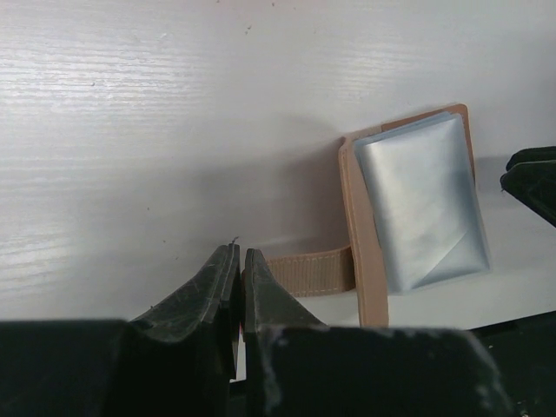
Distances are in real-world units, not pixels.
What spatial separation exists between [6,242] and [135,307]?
2.67 inches

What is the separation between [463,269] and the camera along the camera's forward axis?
232 mm

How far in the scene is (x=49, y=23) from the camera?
0.158 meters

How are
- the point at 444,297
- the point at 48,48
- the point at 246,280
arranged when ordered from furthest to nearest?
the point at 444,297, the point at 48,48, the point at 246,280

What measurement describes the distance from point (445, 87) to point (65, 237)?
8.97 inches

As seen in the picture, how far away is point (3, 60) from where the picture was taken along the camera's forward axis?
0.154 metres

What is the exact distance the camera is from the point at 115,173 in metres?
0.177

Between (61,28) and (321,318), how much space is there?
0.204 m

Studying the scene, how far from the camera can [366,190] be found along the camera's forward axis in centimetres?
21.5

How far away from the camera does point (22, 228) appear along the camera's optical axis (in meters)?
0.167

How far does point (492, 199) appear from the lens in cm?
26.1

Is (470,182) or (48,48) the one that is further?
(470,182)

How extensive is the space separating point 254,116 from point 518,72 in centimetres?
17.8

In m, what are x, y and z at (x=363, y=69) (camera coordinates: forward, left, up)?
(0.213, -0.047, 0.077)

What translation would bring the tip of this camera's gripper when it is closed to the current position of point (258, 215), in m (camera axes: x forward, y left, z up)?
(0.057, -0.003, 0.015)

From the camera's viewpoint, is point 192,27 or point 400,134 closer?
point 192,27

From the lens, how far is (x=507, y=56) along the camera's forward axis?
0.245 m

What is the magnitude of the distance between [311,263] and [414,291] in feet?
0.383

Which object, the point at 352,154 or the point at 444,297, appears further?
the point at 444,297

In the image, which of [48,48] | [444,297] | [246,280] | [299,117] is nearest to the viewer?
[246,280]

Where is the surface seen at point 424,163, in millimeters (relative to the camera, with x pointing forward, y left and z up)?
(215, -81, 25)

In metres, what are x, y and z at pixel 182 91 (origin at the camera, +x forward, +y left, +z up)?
(0.182, 0.047, 0.057)

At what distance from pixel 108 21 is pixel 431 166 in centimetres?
18.1

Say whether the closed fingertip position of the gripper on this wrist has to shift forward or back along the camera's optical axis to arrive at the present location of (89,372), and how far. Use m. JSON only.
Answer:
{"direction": "back", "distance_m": 0.119}

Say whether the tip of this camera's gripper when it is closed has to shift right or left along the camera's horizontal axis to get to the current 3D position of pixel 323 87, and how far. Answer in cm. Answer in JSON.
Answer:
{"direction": "right", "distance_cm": 3.8}

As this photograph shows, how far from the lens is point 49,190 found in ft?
0.552

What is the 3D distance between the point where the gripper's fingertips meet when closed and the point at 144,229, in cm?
6.6
